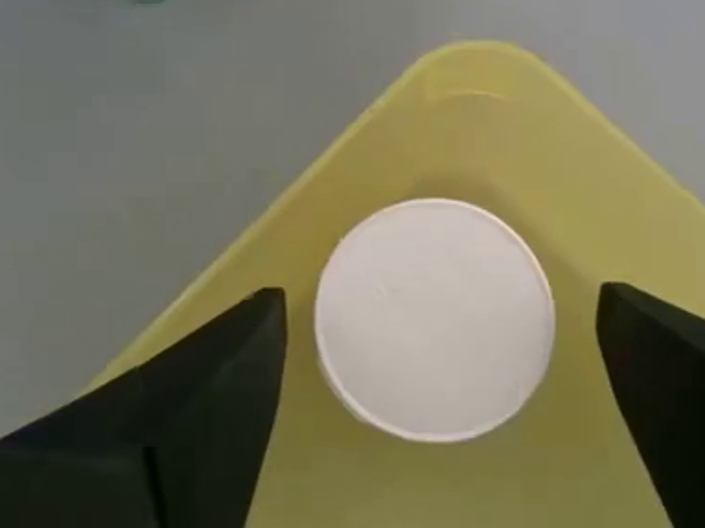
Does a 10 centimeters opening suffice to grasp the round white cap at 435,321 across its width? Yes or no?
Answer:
yes
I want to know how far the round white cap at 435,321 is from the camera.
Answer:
roughly 11.5 centimeters
